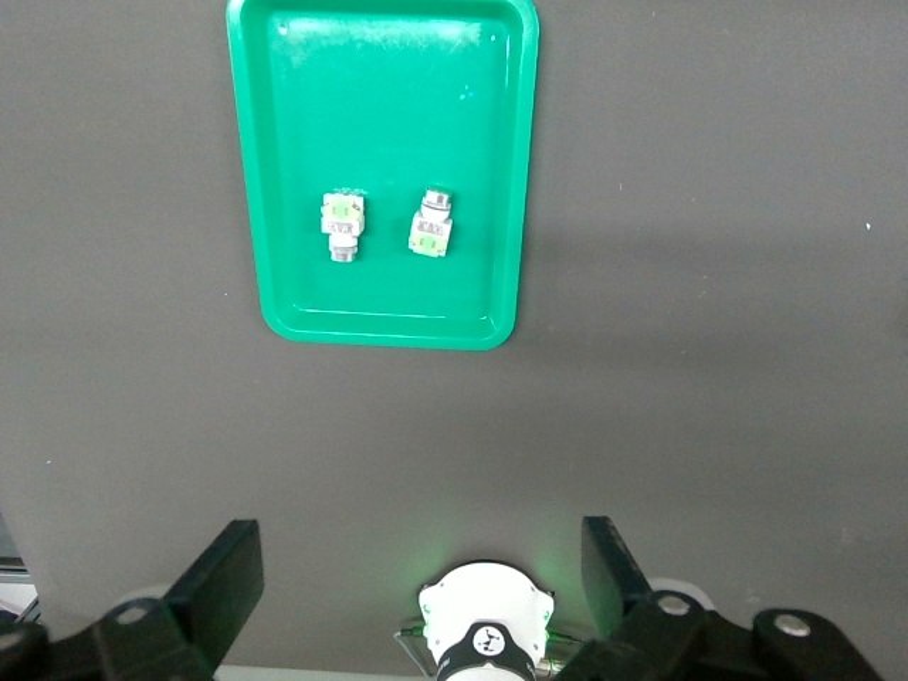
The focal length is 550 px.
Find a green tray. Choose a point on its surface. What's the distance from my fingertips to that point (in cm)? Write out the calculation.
Where the fingertips would meet: pixel (423, 554), depth ≈ 16.4 cm
Green tray: pixel (382, 84), depth ≈ 50.3 cm
Ahead = object depth − fingertip depth = 50.3 − 16.4 = 33.9 cm
Right of the fingertips ≈ -5.9 cm
Down from the fingertips ≈ -30.3 cm
Straight-line distance = √(ahead² + right² + down²) = √(33.9² + (-5.9)² + (-30.3)²) = 45.8 cm
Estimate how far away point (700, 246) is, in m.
0.553
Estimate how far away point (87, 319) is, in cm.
62.2
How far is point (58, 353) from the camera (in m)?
0.643
